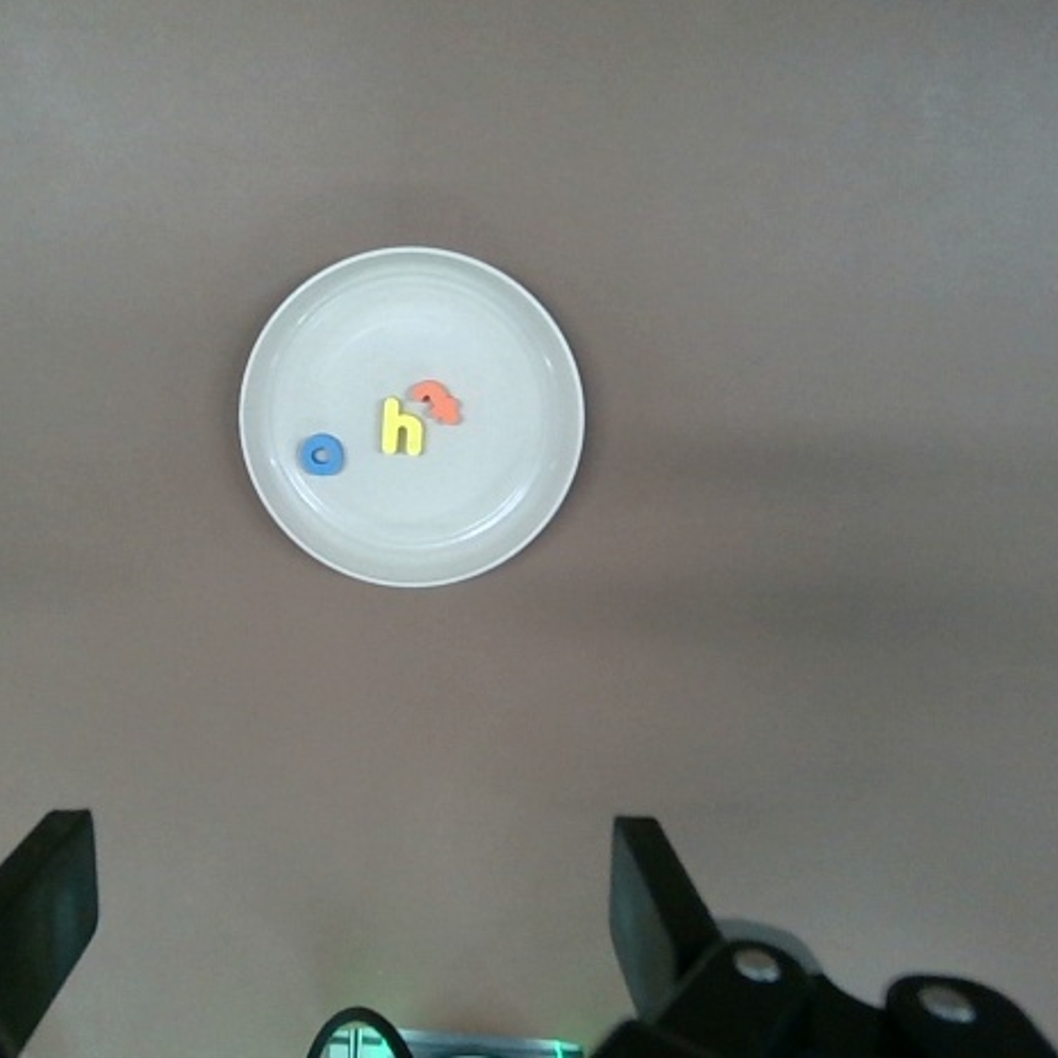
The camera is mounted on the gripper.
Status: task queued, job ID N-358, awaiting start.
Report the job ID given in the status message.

The job ID is N-358.

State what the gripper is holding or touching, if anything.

The gripper is open and isn't holding anything.

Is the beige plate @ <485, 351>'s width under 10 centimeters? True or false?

False

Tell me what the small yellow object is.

It is a piece shaped like a lowercase letter h.

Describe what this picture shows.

A round, light-colored plate with small blue, yellow and orange pieces on it sits on a plain brownish-grey surface, with dark gripper fingers at the bottom of the view.

